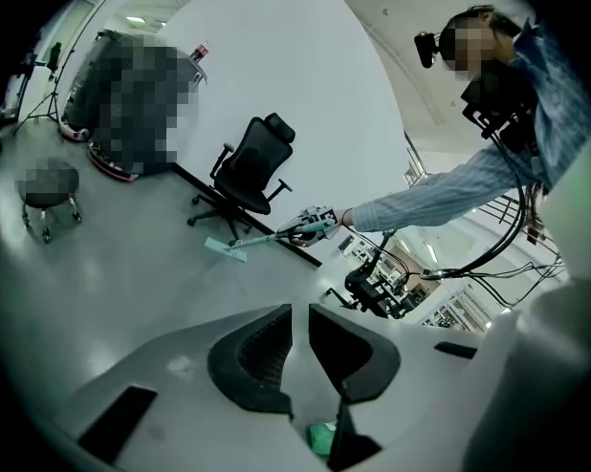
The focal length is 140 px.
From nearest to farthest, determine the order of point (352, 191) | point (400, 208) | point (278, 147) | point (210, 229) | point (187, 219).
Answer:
point (400, 208), point (187, 219), point (210, 229), point (278, 147), point (352, 191)

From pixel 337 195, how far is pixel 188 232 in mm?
1665

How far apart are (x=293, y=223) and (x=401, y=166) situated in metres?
2.208

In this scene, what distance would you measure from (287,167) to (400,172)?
1646 mm

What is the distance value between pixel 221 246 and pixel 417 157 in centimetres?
517.7

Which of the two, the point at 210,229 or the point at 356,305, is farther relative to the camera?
the point at 356,305

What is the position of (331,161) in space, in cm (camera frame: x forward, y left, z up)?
(156.8, -42.2, 87.6)

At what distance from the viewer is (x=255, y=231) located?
5.723ft

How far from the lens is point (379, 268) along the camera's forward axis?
597.8 cm

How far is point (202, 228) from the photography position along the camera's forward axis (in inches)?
43.67

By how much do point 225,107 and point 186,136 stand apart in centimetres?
53.2

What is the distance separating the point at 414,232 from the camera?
4465 millimetres

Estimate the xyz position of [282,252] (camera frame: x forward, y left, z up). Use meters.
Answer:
(1.856, 0.167, -0.217)

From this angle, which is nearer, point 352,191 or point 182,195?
point 182,195

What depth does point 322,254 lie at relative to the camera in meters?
2.224

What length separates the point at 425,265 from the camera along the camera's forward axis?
4915 millimetres

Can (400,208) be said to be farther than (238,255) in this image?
No

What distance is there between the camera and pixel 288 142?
1.355 metres

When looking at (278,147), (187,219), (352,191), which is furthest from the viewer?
(352,191)

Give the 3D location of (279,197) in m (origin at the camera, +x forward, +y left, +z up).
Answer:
(1.691, 0.189, 0.465)

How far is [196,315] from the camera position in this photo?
600 mm

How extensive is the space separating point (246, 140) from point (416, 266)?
24.580 feet

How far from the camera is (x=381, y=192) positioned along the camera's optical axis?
186.9 centimetres
